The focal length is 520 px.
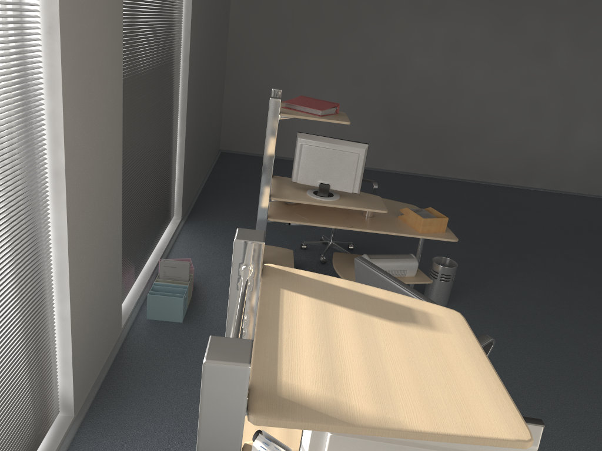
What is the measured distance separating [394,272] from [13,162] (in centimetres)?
287

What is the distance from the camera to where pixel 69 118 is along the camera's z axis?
2.15 metres

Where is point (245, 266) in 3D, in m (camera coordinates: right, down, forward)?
(-0.13, 0.10, 1.25)

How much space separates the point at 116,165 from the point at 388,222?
201 cm

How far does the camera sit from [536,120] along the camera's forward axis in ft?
26.4

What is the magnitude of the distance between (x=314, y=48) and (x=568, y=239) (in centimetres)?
431

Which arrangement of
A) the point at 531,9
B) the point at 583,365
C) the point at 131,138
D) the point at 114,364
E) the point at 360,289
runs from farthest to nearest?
the point at 531,9, the point at 583,365, the point at 131,138, the point at 114,364, the point at 360,289

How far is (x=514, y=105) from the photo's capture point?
7.97 m

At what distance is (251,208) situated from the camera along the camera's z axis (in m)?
5.95

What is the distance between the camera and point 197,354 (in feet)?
10.9

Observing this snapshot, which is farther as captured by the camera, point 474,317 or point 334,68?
point 334,68

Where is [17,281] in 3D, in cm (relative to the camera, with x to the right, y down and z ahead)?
(-109, 22, 201)

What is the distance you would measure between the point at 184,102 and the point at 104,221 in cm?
233

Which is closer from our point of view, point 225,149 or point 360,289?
point 360,289

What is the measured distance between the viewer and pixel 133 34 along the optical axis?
3144 mm

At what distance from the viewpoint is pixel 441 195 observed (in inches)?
293

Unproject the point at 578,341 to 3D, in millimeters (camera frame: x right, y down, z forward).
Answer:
(2184, 915, 4108)

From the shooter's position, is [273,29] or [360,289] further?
[273,29]

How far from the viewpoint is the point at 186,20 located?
4561 millimetres

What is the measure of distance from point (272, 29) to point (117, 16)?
5.23 m

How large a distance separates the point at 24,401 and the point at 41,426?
292mm

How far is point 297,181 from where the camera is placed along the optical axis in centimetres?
382

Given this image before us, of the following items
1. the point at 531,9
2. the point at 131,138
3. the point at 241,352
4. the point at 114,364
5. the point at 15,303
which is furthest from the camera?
the point at 531,9
